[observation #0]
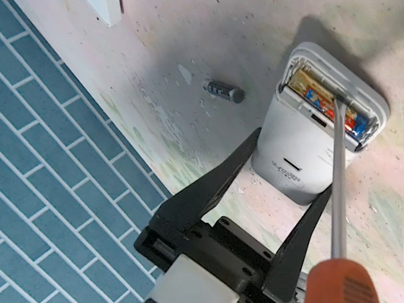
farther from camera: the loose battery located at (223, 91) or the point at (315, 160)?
Between the point at (315, 160) and the loose battery located at (223, 91), the one that lies farther from the camera is the loose battery located at (223, 91).
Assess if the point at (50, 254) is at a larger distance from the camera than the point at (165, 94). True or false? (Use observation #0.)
true
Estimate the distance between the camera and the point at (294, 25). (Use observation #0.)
Measured from the camera, the point at (294, 25) is 188 mm away.
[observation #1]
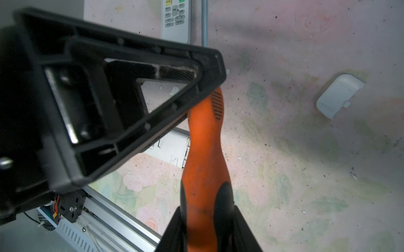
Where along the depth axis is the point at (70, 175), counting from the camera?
The image puts the point at (70, 175) at a depth of 54 mm.
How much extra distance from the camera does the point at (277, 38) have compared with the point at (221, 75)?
With the point at (221, 75) set to zero depth, the point at (277, 38) sits at 150 mm.
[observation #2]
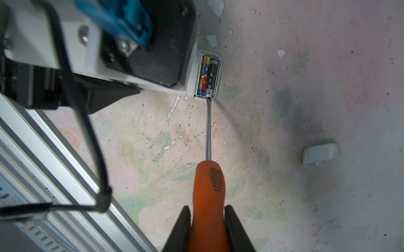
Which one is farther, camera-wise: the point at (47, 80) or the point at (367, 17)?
Of the point at (47, 80) and the point at (367, 17), the one sitting further away is the point at (367, 17).
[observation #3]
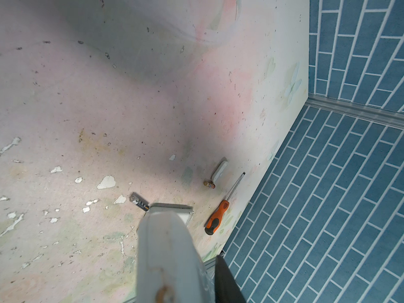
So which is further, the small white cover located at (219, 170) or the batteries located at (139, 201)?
Between the small white cover located at (219, 170) and the batteries located at (139, 201), the object deeper in the scene is the small white cover.
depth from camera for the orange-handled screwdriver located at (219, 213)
From where the picture was taken, the orange-handled screwdriver located at (219, 213) is about 473 mm away.
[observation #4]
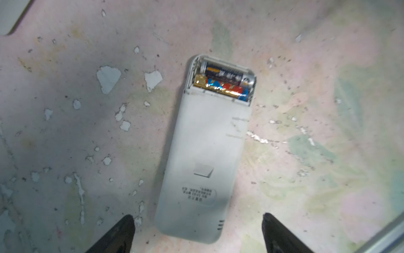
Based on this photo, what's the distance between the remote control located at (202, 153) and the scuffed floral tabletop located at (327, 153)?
From the remote control located at (202, 153) to the scuffed floral tabletop located at (327, 153) it is 117 mm.
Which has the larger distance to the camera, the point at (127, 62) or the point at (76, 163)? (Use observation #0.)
Seen from the camera, of the point at (127, 62) and the point at (76, 163) the further one is the point at (76, 163).
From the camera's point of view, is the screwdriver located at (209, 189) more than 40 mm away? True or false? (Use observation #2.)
true
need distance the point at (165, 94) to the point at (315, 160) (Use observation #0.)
The 3D distance between the point at (165, 94) and the point at (315, 160) comes to 249 mm.
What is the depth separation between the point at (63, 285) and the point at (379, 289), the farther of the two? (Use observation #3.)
Along the optical axis, the point at (379, 289) is offset behind the point at (63, 285) by 311 mm.
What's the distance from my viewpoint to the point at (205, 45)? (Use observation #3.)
Relative to the camera, the point at (205, 45) sits at a depth of 236 mm.
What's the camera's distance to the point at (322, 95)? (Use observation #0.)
Measured from the camera, the point at (322, 95) is 177 mm away.
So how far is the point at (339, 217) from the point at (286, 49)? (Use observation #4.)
The actual distance between the point at (339, 217) and the point at (286, 49) is close to 150 mm.
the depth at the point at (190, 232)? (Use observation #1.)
The depth of the point at (190, 232) is 69 mm.
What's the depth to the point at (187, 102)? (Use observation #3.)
The point at (187, 102) appears at a camera distance of 249 mm.
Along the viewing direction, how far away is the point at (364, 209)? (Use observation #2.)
From where the picture was taken, the point at (364, 209) is about 274 mm away.
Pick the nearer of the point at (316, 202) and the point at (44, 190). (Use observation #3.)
The nearer to the camera, of the point at (316, 202) and the point at (44, 190), is the point at (44, 190).
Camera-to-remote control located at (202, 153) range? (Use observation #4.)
Relative to the camera, the remote control located at (202, 153) sits at a depth of 105 mm.
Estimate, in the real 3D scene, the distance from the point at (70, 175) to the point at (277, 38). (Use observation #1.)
As the crow flies, the point at (70, 175) to the point at (277, 38) is 281 mm.
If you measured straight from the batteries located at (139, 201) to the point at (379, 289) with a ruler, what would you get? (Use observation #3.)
The vector from the batteries located at (139, 201) to the point at (379, 289) has a length of 760 mm.
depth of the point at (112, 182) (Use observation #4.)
By my estimate, the point at (112, 182) is 118 mm from the camera.
